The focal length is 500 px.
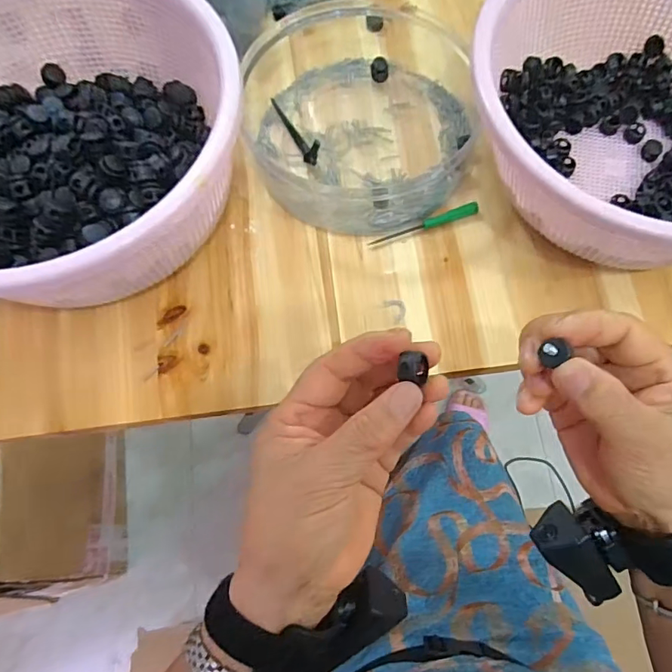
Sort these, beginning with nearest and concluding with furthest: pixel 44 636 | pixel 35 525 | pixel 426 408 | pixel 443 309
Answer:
pixel 426 408 < pixel 443 309 < pixel 35 525 < pixel 44 636

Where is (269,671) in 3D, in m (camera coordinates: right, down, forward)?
(-0.032, 0.163, 0.229)

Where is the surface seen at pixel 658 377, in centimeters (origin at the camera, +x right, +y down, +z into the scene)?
(15.5, 1.9, 21.8)

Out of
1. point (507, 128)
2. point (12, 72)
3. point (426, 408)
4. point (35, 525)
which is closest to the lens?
point (426, 408)

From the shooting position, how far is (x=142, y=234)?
337 mm

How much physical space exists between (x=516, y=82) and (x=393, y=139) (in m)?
0.11

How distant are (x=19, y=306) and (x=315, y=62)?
13.51 inches

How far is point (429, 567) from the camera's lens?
0.49 metres

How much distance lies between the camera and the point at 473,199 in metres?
0.44

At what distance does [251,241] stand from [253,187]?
5.2 centimetres

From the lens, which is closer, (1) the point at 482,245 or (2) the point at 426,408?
(2) the point at 426,408

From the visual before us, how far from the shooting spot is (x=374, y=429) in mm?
220

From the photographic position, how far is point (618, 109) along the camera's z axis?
44.9cm

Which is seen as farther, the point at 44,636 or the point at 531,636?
the point at 44,636

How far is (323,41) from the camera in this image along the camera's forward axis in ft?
1.75

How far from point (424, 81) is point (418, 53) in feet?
0.12

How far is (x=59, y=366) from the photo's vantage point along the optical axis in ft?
1.38

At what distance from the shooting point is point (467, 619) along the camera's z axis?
0.44m

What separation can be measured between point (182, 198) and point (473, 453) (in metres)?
0.44

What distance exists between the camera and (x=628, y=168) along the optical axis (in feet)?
1.44

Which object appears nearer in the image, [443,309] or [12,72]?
[443,309]

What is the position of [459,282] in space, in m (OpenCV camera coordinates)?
(0.104, -0.043, 0.410)

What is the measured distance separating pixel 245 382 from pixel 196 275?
10.4 centimetres
